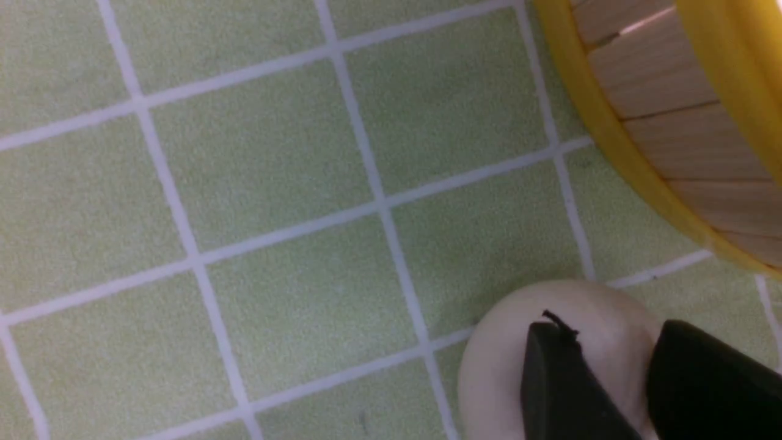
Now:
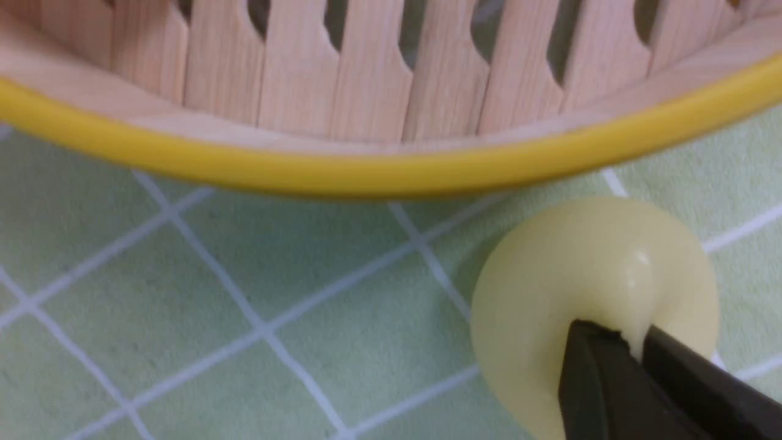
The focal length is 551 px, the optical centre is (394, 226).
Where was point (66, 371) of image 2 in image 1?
[424, 422]
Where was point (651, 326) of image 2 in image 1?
moved
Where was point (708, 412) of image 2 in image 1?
on the gripper
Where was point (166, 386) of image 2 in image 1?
out of view
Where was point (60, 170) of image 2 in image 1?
[512, 229]
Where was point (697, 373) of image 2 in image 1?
on the gripper
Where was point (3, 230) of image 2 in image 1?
[432, 269]
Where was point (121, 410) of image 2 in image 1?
out of view
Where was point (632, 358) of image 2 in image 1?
on the gripper
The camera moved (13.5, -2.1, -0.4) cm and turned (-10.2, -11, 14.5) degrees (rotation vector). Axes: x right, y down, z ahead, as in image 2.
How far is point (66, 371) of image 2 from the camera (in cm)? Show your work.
In image 1: (424, 422)
Lens distortion: small
With the camera's turn undone = (424, 422) rotated by (10.2, 11, -14.5) degrees = (564, 296)
Parallax in x = 564 - 66 = 498 px
Pixels from centre = 564 - 394 = 170 px
Depth = (focal length * move right - pixels from centre * move ahead) / parallax = (551 * 13.5 - 170 * (-0.4)) / 498 = (7438.5 - (-68)) / 498 = 7506.5 / 498 = 15.1 cm
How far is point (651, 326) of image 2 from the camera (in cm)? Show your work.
In image 1: it moved, so can't triangulate
Depth: about 10.8 cm
